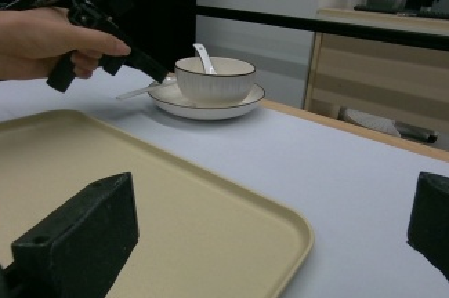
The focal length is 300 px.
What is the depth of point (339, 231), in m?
0.250
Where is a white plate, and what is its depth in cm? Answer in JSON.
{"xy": [205, 113], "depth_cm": 40.0}
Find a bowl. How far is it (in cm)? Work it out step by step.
Pixel: (221, 88)
Opposite edges: (177, 81), (253, 81)
Size in pixels = 253 - 177 = 76 px
Real size ~ 10.3 cm
Depth = focal length * real size / size in pixels = 300 * 10.3 / 76 = 40.7 cm
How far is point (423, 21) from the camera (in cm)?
110.3
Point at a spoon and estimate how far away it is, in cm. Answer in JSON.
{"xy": [203, 51], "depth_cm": 47.1}
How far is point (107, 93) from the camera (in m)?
0.507
